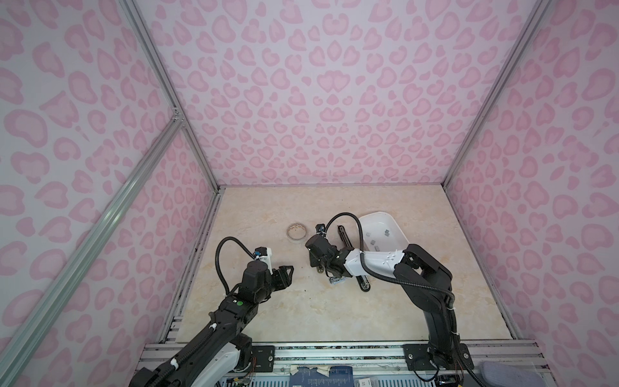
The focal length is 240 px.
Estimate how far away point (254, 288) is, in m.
0.65
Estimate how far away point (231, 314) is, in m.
0.58
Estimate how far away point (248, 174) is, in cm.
121.8
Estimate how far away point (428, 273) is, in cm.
53.9
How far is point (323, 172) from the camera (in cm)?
121.0
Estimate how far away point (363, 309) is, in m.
0.85
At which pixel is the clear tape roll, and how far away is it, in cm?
(296, 231), 105.6 cm
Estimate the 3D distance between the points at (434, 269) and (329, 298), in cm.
45.0
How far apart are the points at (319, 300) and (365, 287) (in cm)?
17.7
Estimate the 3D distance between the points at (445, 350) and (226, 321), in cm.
55.4
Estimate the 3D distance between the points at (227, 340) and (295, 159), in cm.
80.6
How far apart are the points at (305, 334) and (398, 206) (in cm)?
69.8
